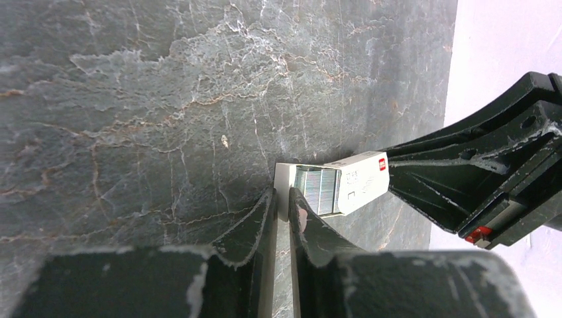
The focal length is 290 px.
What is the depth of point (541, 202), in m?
0.155
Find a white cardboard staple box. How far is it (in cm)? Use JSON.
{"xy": [358, 172], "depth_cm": 18.1}
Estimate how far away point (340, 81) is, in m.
0.197
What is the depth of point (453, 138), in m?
0.192
